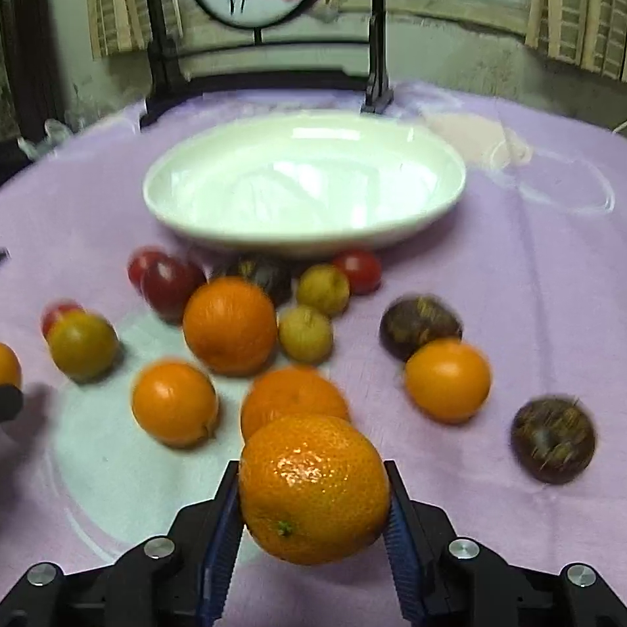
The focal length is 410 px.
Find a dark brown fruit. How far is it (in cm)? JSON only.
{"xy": [415, 321], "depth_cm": 19.3}
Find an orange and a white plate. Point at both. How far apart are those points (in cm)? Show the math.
Orange: at (312, 480), depth ~ 9.3 cm
White plate: at (309, 184), depth ~ 31.4 cm
Difference in the image plane ~ 18.1 cm
Depth difference = 31.4 - 9.3 = 22.1 cm
Distance = sqrt(difference in the image plane**2 + depth difference**2) = sqrt(18.1**2 + 22.1**2) = 28.6 cm
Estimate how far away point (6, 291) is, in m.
0.266
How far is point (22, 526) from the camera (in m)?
0.149
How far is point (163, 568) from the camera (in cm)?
6.8
